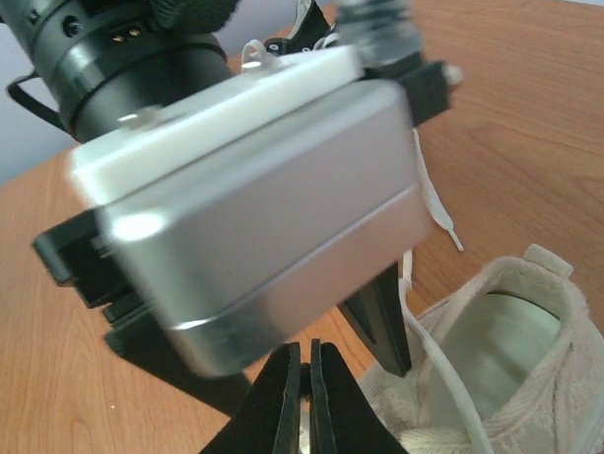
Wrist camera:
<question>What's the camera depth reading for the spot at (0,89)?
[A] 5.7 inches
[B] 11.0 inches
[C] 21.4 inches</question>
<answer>C</answer>
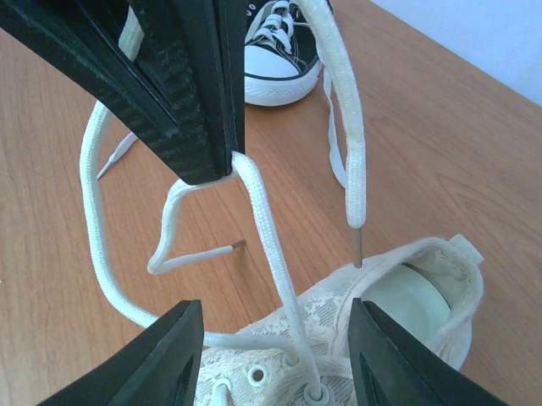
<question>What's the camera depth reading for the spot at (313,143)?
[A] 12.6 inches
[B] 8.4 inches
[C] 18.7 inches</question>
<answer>A</answer>
